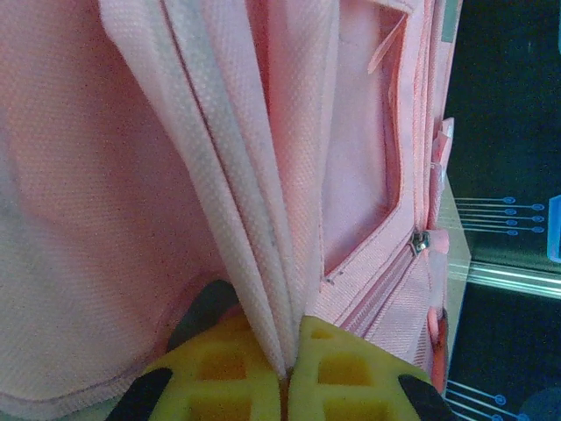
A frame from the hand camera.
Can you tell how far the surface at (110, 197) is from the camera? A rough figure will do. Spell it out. Eight centimetres
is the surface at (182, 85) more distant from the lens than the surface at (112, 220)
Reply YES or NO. NO
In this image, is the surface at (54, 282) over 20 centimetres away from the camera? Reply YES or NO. NO
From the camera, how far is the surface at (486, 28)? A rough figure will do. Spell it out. Thirty-five centimetres
